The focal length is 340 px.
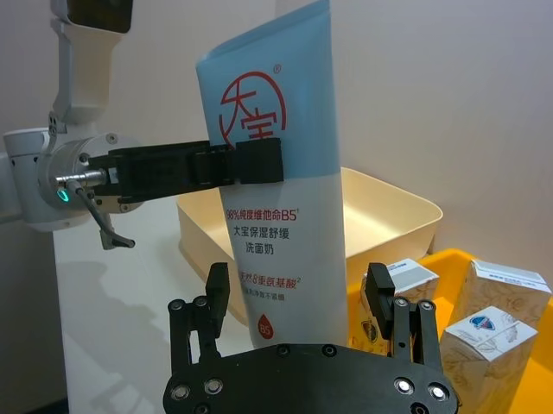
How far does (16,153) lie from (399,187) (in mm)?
515

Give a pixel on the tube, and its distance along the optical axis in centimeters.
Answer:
(289, 220), 13.5 centimeters

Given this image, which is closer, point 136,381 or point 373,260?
point 136,381

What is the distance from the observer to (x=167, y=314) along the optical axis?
37.5 cm

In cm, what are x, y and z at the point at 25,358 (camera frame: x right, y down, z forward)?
(-62.5, 37.6, 83.3)

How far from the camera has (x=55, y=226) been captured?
0.955 ft

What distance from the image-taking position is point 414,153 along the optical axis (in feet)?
1.76

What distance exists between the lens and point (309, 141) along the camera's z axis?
125 mm

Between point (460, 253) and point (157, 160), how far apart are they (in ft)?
1.25

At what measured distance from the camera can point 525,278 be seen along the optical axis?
305mm

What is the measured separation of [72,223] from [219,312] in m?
0.22

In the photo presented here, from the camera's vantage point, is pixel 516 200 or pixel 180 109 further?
pixel 180 109

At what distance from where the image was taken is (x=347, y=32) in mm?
606

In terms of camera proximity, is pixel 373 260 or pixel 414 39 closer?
pixel 373 260

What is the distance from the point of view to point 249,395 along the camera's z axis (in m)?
0.11

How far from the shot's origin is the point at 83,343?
332 millimetres

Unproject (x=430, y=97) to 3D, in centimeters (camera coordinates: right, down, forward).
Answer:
(22.4, -16.0, 49.6)

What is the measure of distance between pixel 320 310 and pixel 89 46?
8.70 inches
